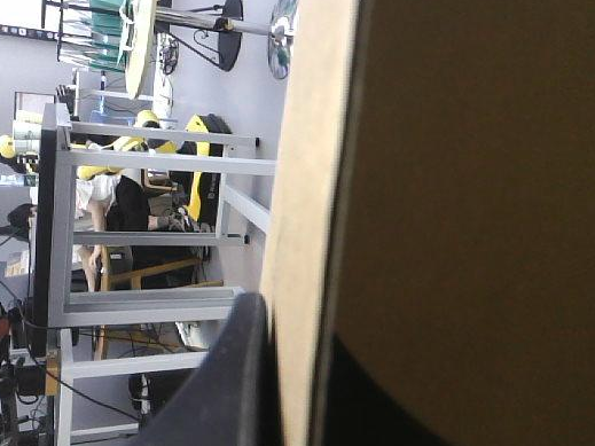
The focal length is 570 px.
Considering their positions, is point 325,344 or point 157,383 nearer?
point 325,344

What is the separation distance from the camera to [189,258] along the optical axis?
4.359 metres

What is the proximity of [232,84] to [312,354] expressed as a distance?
3748 mm

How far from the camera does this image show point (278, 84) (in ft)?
9.991

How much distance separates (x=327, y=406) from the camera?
0.077 meters

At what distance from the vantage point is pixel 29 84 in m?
5.034

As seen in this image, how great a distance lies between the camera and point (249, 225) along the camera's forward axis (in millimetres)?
3485

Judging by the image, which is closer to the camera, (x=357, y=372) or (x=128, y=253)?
(x=357, y=372)

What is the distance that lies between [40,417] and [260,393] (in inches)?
112.74

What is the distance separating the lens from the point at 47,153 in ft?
6.130

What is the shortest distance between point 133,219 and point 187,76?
4.328ft

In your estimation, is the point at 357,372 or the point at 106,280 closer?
the point at 357,372

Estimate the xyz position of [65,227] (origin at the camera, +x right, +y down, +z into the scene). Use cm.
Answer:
(-81.9, 1.6, 198.3)

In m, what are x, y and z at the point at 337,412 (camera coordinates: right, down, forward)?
(0.005, 0.024, 0.076)

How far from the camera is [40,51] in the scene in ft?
16.554

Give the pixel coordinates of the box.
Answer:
[483, 169]

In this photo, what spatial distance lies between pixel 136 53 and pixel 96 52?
91.2 cm

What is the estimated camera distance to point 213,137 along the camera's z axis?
3462mm
